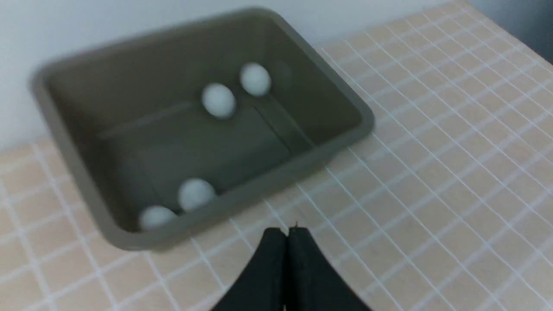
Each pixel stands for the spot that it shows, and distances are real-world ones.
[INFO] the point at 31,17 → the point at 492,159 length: 60.5 cm
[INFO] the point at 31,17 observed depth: 36.2 cm
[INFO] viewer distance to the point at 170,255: 42.9 cm
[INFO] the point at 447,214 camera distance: 50.7 cm
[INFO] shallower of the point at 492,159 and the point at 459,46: the point at 492,159
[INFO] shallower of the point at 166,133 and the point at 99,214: the point at 99,214
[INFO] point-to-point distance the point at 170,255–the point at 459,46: 68.6 cm
